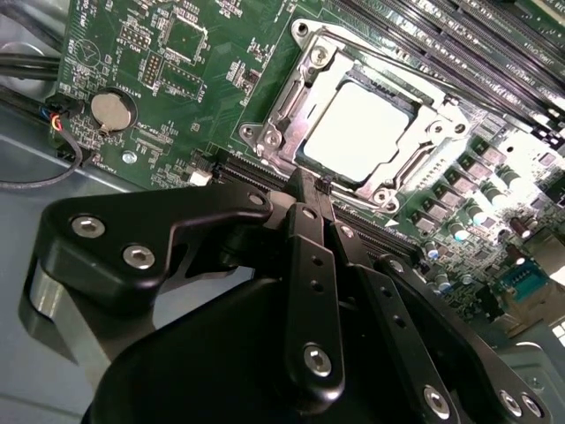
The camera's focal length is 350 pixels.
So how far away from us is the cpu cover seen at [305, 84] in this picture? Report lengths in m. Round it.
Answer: approximately 0.16 metres
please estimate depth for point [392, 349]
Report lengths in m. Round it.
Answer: approximately 0.07 metres
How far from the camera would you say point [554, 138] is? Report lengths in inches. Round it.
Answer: approximately 6 inches
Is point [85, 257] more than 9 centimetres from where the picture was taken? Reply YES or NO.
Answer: NO
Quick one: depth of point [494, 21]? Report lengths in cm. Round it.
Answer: approximately 15 centimetres
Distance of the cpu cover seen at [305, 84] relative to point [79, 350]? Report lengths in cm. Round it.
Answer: approximately 14 centimetres
